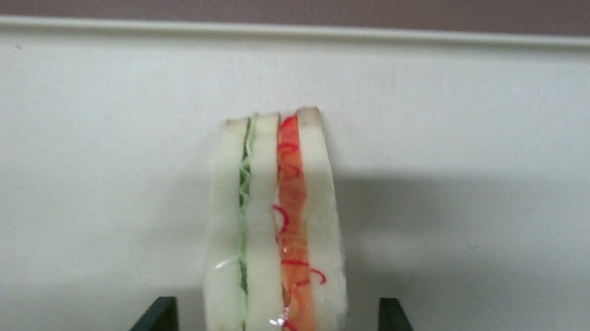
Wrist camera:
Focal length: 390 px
Measured at the fingertips, my distance to the sandwich at pixel column 277, row 268 is 35 millimeters.
